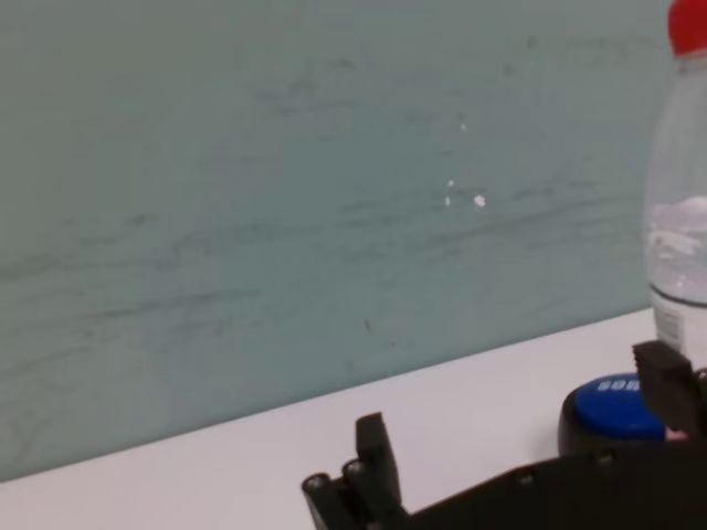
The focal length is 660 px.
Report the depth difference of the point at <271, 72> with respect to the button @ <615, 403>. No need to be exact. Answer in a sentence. The gap is 4 inches.
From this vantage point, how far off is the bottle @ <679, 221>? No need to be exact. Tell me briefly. Estimated at 9 inches.
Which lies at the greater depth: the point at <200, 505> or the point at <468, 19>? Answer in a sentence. It's the point at <468, 19>.
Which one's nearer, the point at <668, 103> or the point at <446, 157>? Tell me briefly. The point at <668, 103>, I think.
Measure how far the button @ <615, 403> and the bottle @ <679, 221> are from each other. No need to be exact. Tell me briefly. Best guess: 6 inches.
